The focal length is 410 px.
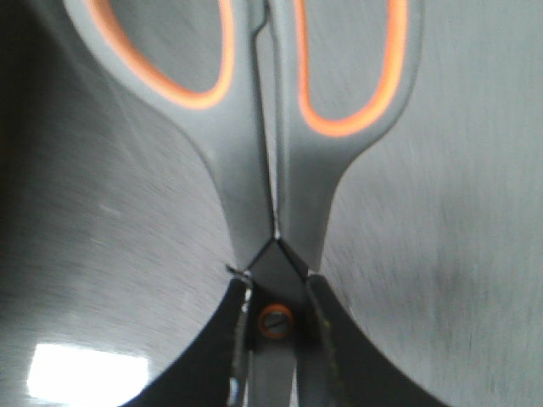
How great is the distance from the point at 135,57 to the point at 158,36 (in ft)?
1.12

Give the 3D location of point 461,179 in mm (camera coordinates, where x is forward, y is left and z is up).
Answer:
(392, -176, 14)

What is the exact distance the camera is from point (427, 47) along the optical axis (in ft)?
1.39

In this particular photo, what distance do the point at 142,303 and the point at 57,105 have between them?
18.1cm

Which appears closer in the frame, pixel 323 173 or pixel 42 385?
pixel 323 173

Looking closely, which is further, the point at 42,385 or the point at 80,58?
the point at 80,58

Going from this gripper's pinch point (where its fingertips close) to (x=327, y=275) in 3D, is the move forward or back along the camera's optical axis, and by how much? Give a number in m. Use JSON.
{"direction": "forward", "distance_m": 0.226}

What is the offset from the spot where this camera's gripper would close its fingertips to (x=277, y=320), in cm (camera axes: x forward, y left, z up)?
(-1.5, 0.0, 0.1)

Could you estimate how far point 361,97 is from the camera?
1.315 feet

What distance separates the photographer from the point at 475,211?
15.18 inches

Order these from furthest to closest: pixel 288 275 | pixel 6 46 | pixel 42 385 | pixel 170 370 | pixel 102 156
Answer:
pixel 102 156 → pixel 42 385 → pixel 6 46 → pixel 288 275 → pixel 170 370

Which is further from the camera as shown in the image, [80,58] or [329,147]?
[80,58]

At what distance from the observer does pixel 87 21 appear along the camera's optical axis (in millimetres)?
75

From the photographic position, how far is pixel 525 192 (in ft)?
1.30

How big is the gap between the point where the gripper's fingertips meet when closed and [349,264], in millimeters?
242

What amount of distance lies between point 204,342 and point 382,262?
0.30 m

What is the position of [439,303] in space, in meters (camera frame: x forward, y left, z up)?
(0.360, -0.141, -0.094)

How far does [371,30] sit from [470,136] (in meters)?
0.14

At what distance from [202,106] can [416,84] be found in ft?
1.23

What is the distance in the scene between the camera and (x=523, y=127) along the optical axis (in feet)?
1.36

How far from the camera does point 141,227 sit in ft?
1.12

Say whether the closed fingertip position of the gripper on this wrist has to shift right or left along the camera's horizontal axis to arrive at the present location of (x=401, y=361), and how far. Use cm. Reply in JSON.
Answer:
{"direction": "right", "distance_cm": 10.4}

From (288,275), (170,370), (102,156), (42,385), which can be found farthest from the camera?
(102,156)

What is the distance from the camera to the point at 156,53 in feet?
1.25

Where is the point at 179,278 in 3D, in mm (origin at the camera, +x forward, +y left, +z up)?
(337, 77, -68)

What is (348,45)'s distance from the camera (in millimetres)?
413

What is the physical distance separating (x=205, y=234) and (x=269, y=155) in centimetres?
12.1
